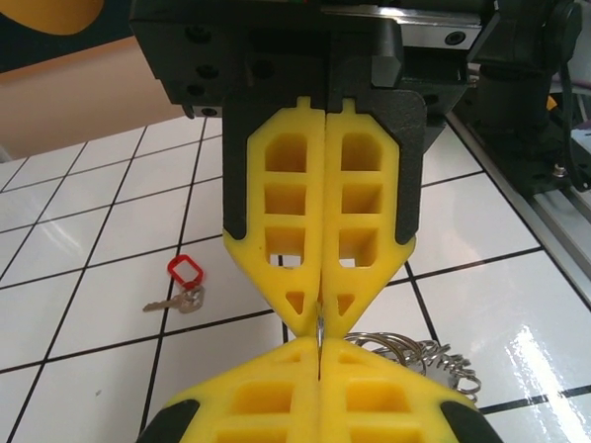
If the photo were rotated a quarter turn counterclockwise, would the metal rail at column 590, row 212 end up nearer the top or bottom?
top
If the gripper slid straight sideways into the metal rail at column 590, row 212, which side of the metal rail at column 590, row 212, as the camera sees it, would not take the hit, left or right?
right
